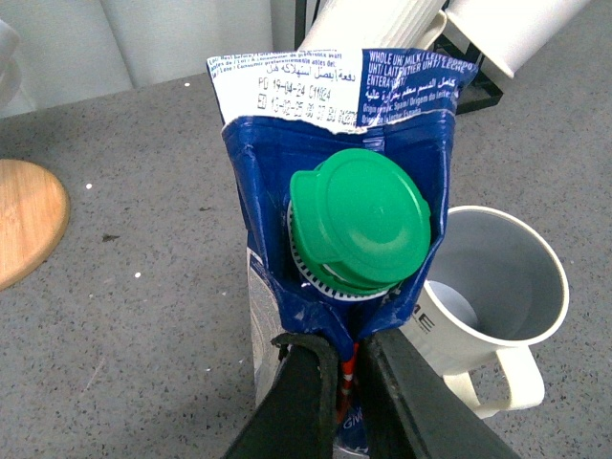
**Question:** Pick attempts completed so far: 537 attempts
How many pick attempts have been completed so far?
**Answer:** 537 attempts

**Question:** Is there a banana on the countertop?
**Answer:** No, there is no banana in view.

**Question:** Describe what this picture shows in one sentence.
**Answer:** A dark gripper is at a blue and white package with a green cap, above a speckled gray countertop with a white mug beside it.

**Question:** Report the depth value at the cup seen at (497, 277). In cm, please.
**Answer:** 24.6 cm

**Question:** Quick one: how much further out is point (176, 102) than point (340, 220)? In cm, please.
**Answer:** 33.1 cm

